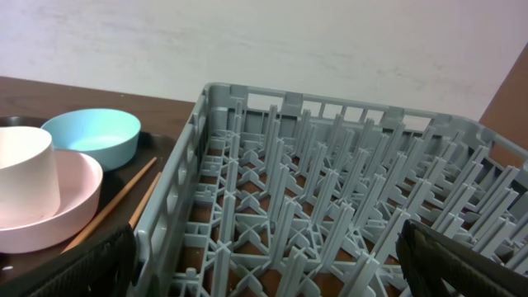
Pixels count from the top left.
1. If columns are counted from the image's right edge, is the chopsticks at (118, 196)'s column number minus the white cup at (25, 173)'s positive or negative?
negative
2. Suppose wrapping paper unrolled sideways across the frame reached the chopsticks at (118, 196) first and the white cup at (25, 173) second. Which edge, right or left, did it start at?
right
